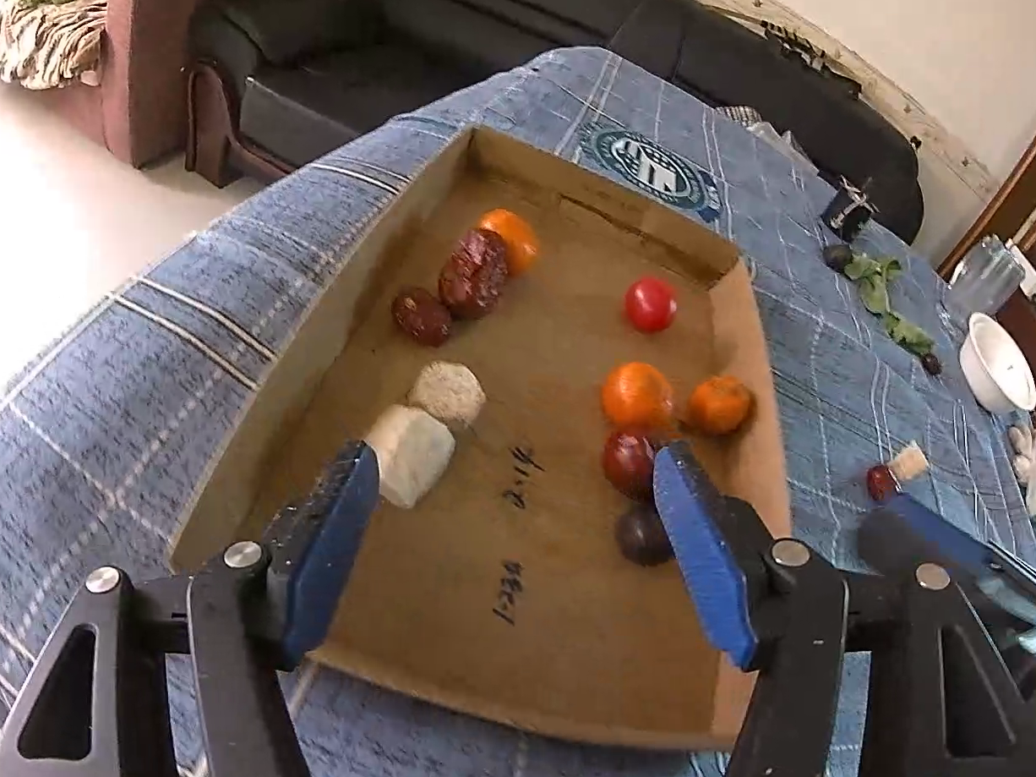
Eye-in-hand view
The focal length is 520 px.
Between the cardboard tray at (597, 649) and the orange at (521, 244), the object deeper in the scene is the orange.
